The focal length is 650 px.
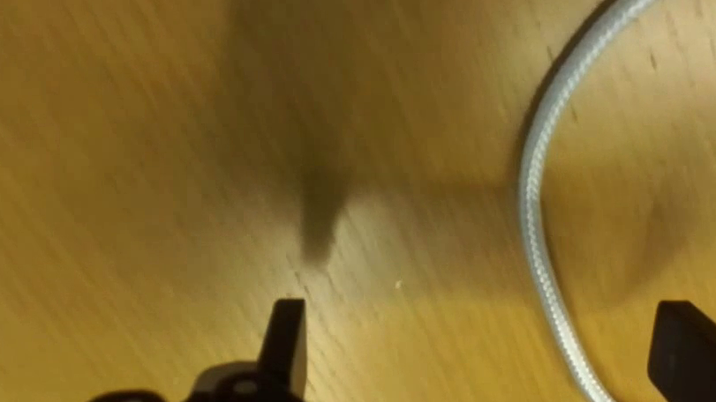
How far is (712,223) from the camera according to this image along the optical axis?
0.577 feet

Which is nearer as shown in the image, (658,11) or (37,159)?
(658,11)

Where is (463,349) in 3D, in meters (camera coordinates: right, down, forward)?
(0.032, 0.045, 0.194)

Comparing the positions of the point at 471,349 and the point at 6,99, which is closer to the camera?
the point at 6,99

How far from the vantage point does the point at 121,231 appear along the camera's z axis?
0.19 m

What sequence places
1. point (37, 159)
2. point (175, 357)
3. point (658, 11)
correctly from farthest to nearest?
point (175, 357)
point (37, 159)
point (658, 11)

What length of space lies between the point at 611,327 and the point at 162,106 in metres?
0.14

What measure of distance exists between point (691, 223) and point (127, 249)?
0.520 feet

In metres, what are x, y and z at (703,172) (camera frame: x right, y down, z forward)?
(0.091, -0.007, 0.171)

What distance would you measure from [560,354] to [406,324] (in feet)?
0.16

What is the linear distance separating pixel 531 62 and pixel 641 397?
111 millimetres

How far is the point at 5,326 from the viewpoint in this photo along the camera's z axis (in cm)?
20.1

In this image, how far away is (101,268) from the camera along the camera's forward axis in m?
0.19

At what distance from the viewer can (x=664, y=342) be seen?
0.15 m

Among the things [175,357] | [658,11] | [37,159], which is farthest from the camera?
[175,357]

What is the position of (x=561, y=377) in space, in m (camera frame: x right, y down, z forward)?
(0.063, 0.054, 0.196)

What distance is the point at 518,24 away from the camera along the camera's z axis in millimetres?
160

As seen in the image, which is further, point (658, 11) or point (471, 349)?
point (471, 349)

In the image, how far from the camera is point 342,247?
0.18 m

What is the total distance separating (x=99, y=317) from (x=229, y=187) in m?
0.06

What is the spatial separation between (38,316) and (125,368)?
3.1 cm

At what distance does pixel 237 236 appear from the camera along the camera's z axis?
0.607 ft

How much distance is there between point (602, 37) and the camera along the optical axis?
6.26 inches
